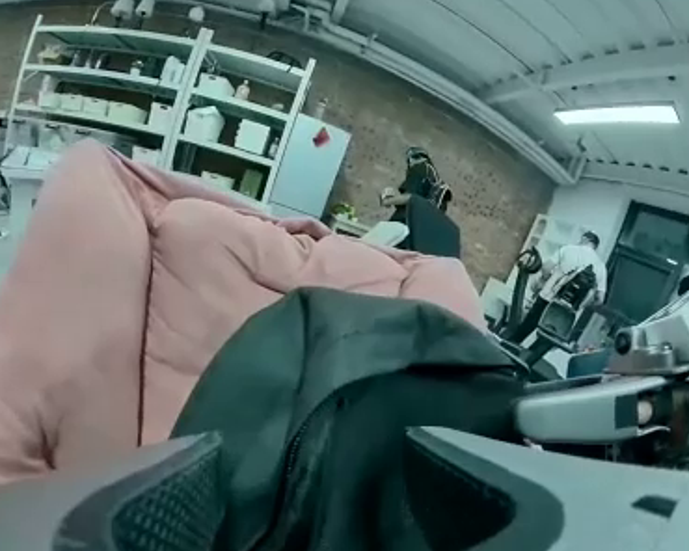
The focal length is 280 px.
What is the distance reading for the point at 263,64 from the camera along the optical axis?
7.369ft

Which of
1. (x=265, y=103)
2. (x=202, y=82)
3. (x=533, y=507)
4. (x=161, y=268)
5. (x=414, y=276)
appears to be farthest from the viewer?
(x=265, y=103)

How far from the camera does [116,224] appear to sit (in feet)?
0.802

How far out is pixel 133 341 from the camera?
256 millimetres

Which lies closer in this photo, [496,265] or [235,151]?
[235,151]

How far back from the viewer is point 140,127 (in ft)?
7.113

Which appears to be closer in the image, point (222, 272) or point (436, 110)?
point (222, 272)

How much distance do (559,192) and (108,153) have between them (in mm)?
5345

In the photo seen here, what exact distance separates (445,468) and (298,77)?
306.1 centimetres

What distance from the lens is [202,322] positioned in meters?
0.298

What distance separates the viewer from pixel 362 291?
0.417 meters

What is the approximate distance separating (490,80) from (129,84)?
3977 mm

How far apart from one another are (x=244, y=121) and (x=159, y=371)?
2.723 metres

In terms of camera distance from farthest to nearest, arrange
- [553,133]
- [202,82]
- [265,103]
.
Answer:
1. [553,133]
2. [265,103]
3. [202,82]

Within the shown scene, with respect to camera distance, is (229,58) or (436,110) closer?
(229,58)

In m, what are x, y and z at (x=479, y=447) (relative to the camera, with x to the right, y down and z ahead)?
(0.034, 0.042, 0.060)

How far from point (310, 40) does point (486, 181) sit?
292.3cm

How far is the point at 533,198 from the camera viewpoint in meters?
3.996

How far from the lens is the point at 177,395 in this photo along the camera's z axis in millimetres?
277

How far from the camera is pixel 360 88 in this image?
3.081 meters

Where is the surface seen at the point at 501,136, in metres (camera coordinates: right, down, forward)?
(2.104, -1.864, 3.383)

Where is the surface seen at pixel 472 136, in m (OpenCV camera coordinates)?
(1.736, -1.889, 3.527)

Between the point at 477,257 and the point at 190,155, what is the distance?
4.034 m
